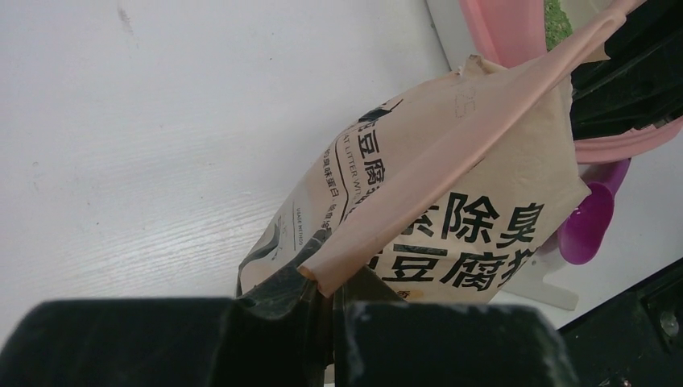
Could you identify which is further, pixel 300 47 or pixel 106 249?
pixel 300 47

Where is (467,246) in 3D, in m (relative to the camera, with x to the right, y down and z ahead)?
(0.050, 0.020, 0.144)

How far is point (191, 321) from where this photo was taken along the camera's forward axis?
0.032 metres

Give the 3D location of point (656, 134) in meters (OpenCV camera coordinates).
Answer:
(0.346, -0.070, 0.384)

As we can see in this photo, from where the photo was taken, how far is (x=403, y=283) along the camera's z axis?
0.143 m

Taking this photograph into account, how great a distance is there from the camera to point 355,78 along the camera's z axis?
382 mm

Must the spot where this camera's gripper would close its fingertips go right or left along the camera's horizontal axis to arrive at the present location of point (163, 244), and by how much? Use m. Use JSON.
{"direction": "left", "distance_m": 0.145}

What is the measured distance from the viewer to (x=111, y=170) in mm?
287

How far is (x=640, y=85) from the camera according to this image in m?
0.189

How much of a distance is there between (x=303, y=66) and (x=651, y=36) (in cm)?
28.1

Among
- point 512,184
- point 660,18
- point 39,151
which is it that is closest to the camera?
point 512,184

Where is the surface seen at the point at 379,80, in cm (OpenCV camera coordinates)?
(3.8, -13.2, 39.2)

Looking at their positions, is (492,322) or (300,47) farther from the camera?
(300,47)

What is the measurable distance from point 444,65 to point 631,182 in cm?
31.7

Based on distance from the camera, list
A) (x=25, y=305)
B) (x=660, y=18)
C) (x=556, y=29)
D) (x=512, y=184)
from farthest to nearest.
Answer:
(x=556, y=29), (x=25, y=305), (x=660, y=18), (x=512, y=184)

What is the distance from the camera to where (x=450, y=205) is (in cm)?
13.4

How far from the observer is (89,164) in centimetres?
28.3

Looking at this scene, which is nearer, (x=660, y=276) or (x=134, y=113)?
(x=134, y=113)

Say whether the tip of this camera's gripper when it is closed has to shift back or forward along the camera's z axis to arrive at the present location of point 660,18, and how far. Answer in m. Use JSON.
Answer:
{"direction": "forward", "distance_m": 0.030}

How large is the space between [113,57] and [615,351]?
1.998 feet

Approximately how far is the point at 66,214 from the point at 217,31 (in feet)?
0.700

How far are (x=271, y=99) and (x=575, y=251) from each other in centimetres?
35.6

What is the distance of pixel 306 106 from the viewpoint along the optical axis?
356 millimetres

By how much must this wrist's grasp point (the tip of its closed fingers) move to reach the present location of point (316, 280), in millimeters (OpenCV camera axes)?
(-3, 5, -57)

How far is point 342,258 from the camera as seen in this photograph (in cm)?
9.8

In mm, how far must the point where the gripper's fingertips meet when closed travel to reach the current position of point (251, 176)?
195

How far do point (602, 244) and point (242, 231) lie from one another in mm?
438
